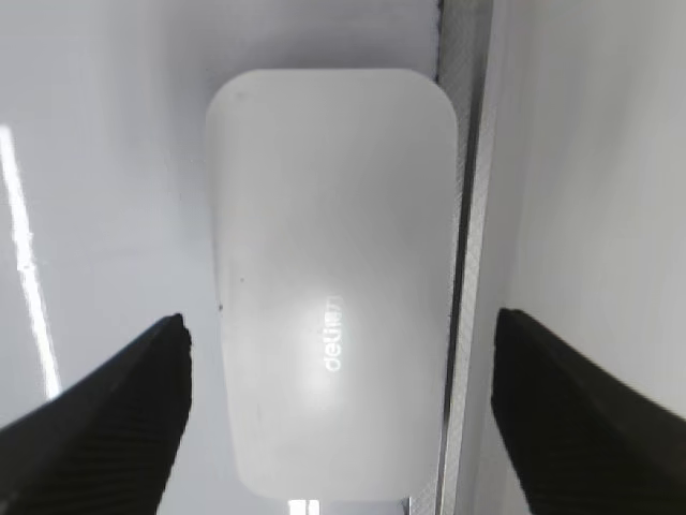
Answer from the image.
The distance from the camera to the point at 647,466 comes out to 6.5 centimeters.
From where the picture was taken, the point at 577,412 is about 8.3 centimeters away.
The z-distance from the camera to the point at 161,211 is 17.0 centimeters.
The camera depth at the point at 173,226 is 17.2 centimeters.
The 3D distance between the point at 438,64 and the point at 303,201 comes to 5.8 centimeters.
